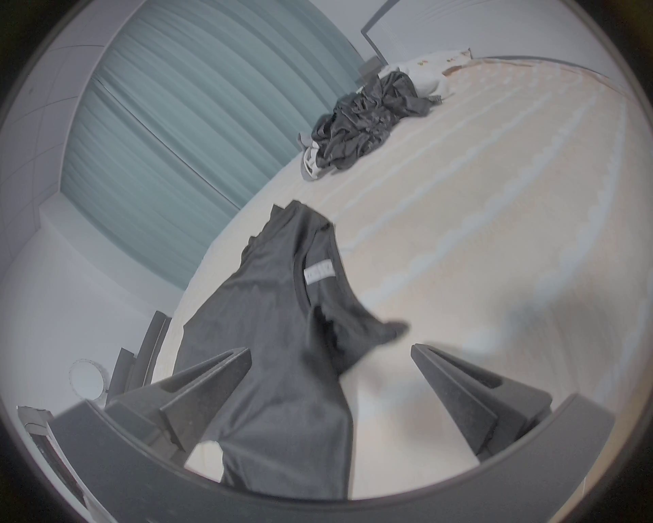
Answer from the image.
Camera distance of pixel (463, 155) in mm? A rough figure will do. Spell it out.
One hundred fifty-eight millimetres.
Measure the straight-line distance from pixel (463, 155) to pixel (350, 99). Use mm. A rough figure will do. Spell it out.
Three hundred thirty-five millimetres.
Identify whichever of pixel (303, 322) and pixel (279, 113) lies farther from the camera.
Pixel (279, 113).
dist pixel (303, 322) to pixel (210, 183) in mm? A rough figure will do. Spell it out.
One thousand seven hundred seventy-three millimetres.
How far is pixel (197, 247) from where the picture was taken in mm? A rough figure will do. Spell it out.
One thousand seven hundred forty-six millimetres.
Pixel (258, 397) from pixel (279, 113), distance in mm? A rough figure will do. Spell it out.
One thousand six hundred eighty-two millimetres.
